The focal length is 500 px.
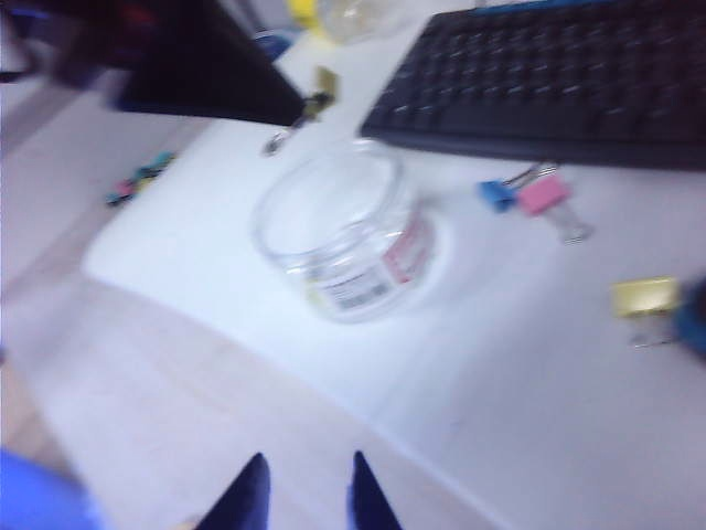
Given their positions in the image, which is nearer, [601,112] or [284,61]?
[601,112]

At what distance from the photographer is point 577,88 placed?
31.7 cm

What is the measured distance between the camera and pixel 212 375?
423mm

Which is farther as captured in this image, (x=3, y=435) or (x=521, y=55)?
(x=3, y=435)

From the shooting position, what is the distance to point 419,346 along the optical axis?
281 mm

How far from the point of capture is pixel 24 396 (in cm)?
184.4

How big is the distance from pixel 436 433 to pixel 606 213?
0.154 metres

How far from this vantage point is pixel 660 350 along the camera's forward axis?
0.733ft

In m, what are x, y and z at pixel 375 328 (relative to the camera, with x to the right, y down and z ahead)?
(0.010, 0.039, 0.304)

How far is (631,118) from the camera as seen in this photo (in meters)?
0.285

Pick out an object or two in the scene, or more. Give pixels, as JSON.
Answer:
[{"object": "box", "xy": [348, 226]}]

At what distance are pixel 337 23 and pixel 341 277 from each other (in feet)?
1.288

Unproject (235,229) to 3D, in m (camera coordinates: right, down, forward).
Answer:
(-0.109, -0.030, 0.443)

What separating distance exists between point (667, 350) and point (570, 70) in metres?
0.196

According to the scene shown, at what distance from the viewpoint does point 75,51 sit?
14.0cm

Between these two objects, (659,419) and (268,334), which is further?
(268,334)

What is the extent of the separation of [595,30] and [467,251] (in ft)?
0.578

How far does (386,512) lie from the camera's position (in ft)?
0.258
